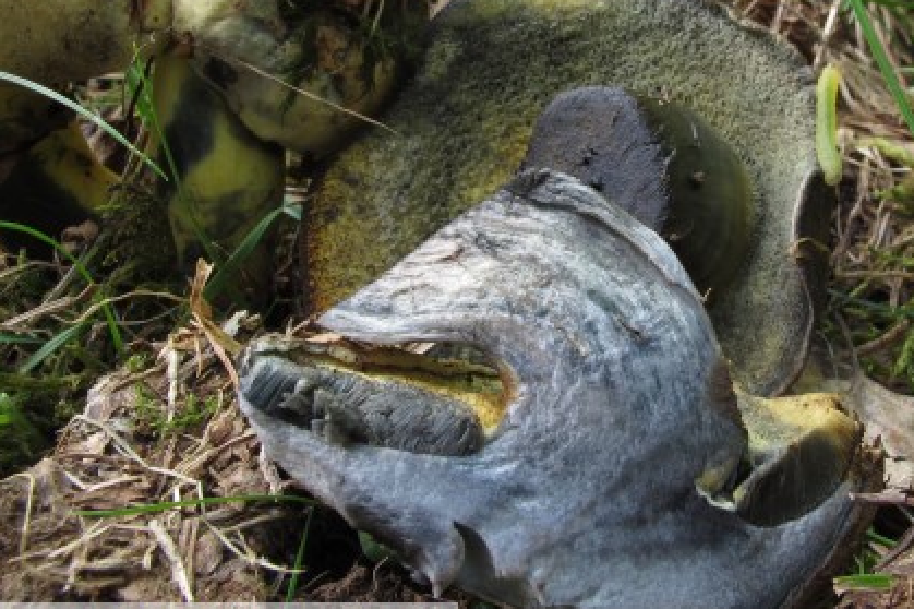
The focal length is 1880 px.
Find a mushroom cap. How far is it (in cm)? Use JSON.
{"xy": [518, 86], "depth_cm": 39.7}
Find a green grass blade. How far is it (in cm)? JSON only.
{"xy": [893, 77], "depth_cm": 32.9}
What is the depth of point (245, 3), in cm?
35.8
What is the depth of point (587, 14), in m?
0.395
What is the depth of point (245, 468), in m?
0.334
